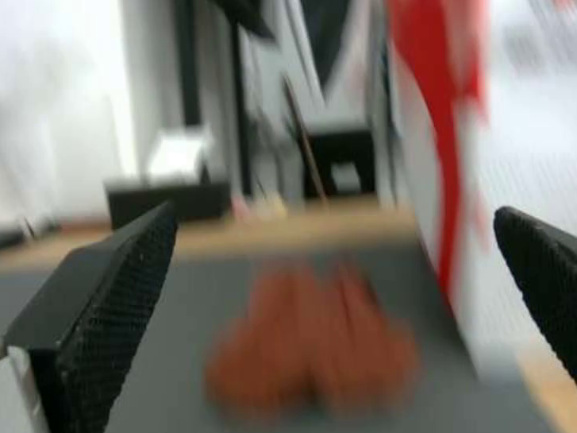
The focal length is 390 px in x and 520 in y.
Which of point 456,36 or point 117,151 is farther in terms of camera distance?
point 117,151

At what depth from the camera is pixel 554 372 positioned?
224mm

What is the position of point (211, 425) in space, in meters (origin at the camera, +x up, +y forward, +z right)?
(-0.091, 0.229, -0.044)

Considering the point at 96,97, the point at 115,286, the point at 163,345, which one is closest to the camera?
the point at 115,286

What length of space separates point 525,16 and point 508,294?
0.445ft

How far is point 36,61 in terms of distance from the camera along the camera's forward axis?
879 mm

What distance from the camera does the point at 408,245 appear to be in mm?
468

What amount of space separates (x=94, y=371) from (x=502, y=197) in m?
0.251

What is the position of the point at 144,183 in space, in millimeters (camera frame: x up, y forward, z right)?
(50, 777, -286)

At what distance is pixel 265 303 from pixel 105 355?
0.207 m

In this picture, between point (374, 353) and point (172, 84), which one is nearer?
point (374, 353)

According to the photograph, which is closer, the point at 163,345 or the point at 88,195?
the point at 163,345

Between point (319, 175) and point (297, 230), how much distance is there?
2177 millimetres

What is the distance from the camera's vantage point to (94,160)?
2.937 feet

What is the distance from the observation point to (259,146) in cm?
190.3

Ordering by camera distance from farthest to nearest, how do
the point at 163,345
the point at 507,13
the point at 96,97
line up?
the point at 96,97, the point at 163,345, the point at 507,13

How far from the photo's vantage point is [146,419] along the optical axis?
245 mm

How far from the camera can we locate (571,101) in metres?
0.235

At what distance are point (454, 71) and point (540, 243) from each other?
202 millimetres

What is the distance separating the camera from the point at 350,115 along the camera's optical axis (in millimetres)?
2742

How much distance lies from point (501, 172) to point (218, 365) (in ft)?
0.680

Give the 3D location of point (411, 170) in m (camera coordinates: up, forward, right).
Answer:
(0.035, 0.385, 0.124)

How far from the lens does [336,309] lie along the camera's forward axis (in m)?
0.267
